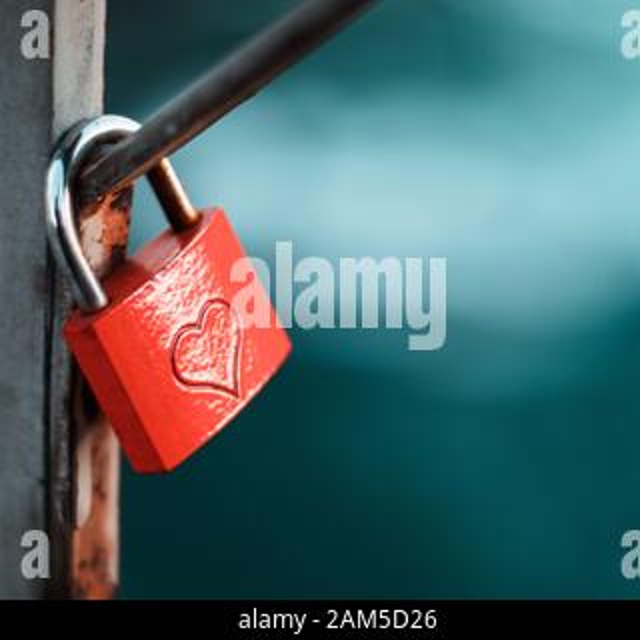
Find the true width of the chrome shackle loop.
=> About 0.025 m
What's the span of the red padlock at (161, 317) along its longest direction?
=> About 0.058 m
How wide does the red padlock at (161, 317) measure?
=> About 0.034 m
